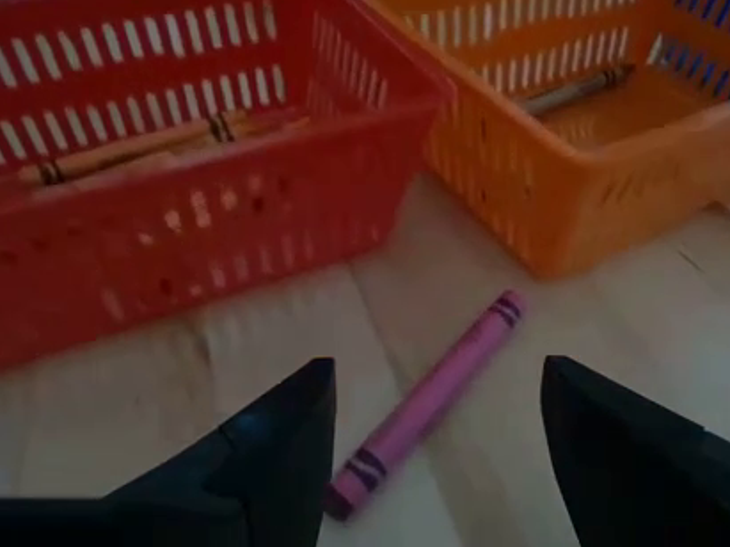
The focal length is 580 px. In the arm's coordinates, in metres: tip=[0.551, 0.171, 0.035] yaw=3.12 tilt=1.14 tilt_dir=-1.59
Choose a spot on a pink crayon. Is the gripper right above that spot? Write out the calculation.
Pink crayon: at (398, 436)
Going straight down, the gripper lands at: (431, 473)
Offset right in the image ≈ -0.008 m
Offset up in the image ≈ 0.008 m
Image right, in the arm's axes = (cos(yaw), sin(yaw)) = (cos(3.12), sin(3.12)) = (-1.000, 0.022)
Image up, in the arm's axes = (-sin(yaw), cos(yaw)) = (-0.022, -1.000)
Move = offset right × image right + offset up × image up = -0.008 × (-1.000, 0.022) + 0.008 × (-0.022, -1.000) = (0.008, -0.008) m
New position = tip + move = (0.551, 0.171) + (0.008, -0.008) = (0.559, 0.163) m
Length of the move = √(0.008² + (-0.008)²) = 0.011 m
Lined up (within 0.02 m)? 0.011 < 0.02, so yes
